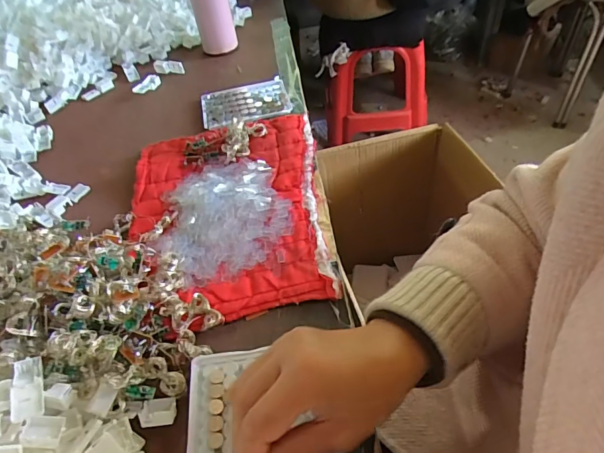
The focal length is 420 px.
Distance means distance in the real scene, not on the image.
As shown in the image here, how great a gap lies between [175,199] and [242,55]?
15.52 inches

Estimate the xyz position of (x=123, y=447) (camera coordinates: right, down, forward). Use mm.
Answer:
(-132, 163, 311)

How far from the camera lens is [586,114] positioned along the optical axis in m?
1.68

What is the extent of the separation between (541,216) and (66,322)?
0.40m

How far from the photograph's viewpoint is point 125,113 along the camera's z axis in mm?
674

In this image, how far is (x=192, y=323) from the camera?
391 mm

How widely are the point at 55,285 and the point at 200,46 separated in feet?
1.88

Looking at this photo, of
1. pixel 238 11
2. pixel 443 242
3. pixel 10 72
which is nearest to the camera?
pixel 443 242

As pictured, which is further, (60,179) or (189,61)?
(189,61)

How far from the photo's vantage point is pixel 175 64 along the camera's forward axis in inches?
29.08

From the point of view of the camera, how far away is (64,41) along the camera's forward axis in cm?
75.1

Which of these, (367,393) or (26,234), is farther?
(26,234)

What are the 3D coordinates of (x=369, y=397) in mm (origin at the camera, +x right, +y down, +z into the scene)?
(39, 100, 247)

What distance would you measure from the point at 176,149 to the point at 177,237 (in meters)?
0.17

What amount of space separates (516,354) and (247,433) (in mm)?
250

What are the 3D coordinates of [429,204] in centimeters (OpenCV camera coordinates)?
(32.1, -5.7, 106.5)

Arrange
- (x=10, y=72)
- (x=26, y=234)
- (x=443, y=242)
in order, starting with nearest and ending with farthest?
(x=443, y=242)
(x=26, y=234)
(x=10, y=72)

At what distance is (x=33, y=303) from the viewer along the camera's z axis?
0.34m

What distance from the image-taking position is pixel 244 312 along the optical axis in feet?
1.30

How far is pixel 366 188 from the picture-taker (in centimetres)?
100.3

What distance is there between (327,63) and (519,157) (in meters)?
0.83

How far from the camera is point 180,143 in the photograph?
0.58m

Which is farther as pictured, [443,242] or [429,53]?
[429,53]
